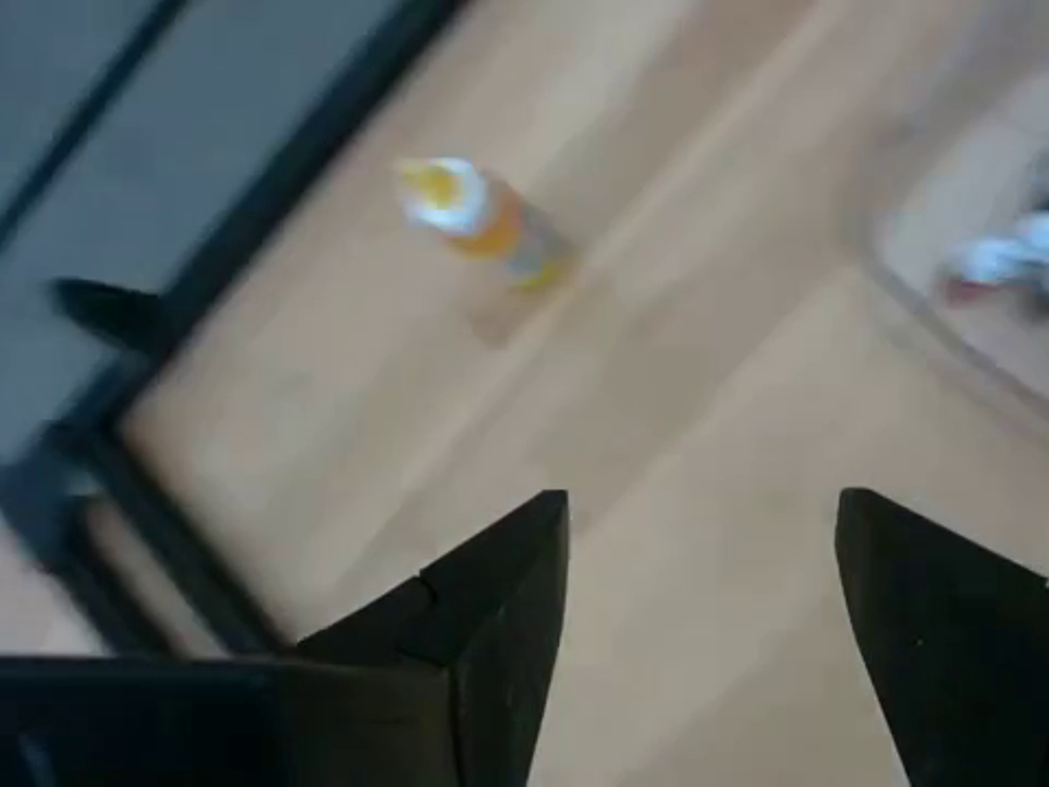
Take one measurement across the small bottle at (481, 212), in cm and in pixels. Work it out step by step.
Actual size ~ 3.3 cm
Endpoints: (459, 252), (500, 180)
Size in the image = sqrt((500 - 459)**2 + (252 - 180)**2) = 83 px
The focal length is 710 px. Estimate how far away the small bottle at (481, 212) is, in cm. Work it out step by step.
Depth = focal length * actual size / size in the image = 710 * 3.3 / 83 = 28.2 cm
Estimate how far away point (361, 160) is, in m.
0.377
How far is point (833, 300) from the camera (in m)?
0.320
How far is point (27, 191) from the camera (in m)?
1.542
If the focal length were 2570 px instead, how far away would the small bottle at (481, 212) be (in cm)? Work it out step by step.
Depth = focal length * actual size / size in the image = 2570 * 3.3 / 83 = 102.2 cm
